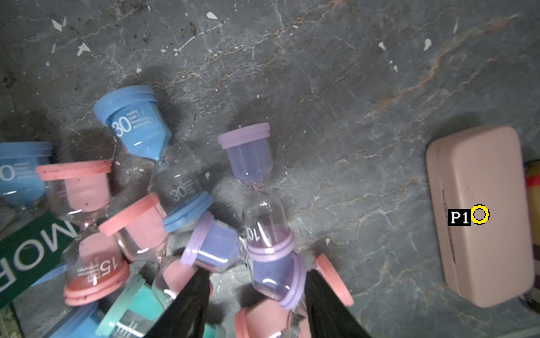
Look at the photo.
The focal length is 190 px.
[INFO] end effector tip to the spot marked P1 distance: 21.9 centimetres
